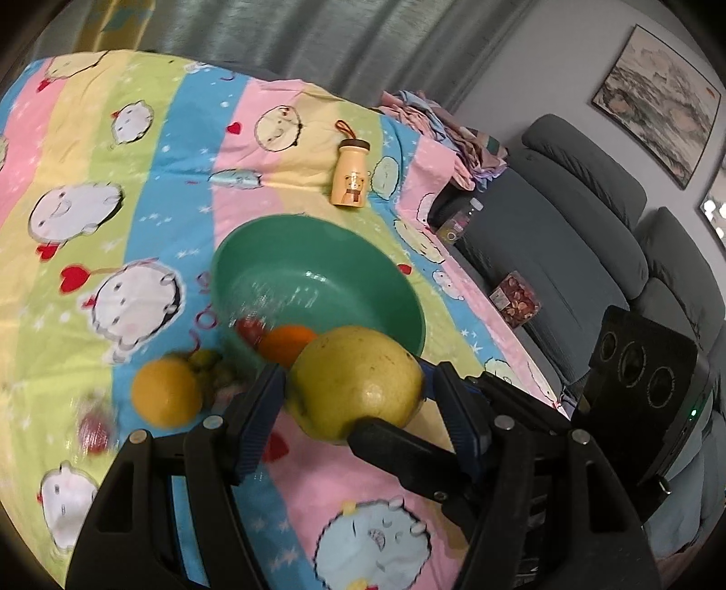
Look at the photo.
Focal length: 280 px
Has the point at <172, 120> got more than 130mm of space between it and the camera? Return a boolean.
true
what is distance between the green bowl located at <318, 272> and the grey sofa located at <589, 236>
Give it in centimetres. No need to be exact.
88cm
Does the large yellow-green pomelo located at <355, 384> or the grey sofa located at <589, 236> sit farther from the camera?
the grey sofa
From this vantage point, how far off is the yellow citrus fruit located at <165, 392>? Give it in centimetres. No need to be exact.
14cm
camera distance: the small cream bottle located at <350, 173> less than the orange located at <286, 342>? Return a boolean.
false
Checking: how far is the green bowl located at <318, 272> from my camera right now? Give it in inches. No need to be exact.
13in
